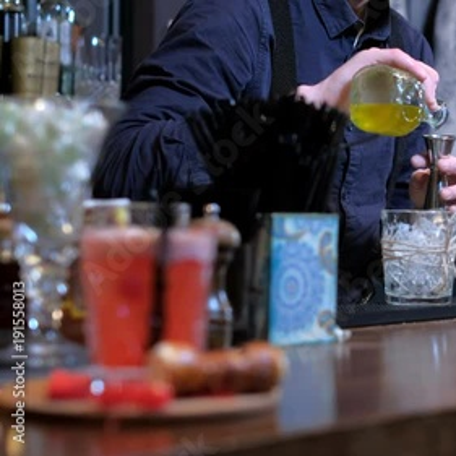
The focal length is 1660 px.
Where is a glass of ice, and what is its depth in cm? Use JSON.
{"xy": [421, 253], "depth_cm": 206.4}
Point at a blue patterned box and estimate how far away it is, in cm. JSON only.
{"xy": [302, 278], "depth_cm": 173.8}
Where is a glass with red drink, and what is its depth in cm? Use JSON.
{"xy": [119, 292], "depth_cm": 147.6}
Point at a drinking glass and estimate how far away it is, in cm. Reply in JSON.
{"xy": [180, 271], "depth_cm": 148.8}
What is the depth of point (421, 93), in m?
2.14
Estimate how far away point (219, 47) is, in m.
2.44
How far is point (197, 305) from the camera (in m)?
1.49
